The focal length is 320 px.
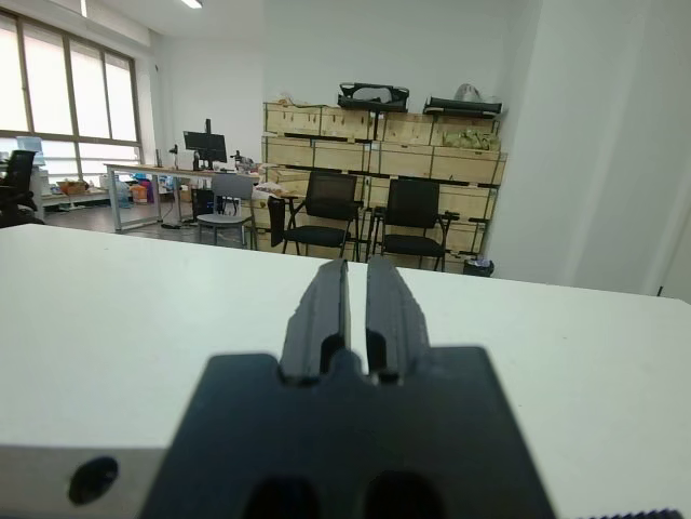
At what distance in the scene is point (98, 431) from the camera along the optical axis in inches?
8.38

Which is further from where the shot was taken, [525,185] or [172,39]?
[172,39]

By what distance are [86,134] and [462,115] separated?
4.68 meters

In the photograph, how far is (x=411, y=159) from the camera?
2.79m

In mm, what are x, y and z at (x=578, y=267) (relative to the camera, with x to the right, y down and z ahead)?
(1775, -79, 2558)

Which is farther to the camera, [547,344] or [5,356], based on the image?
[547,344]

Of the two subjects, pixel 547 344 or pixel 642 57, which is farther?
pixel 642 57

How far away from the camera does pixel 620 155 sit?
231.0cm

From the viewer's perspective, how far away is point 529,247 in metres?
2.61

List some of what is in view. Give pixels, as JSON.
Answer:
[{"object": "windows", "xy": [65, 87]}, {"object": "ceiling lamp", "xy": [194, 3]}]

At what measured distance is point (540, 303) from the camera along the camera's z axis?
546 mm

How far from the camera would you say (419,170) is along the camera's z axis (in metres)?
2.79

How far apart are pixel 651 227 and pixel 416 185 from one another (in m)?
1.80

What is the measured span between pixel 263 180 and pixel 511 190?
2.29 m

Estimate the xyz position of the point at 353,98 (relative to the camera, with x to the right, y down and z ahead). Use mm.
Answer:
(-26, -1592, 2858)

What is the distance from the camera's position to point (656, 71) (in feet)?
6.98

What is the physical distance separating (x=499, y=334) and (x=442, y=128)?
2844 millimetres

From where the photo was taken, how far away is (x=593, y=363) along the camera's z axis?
0.37 meters
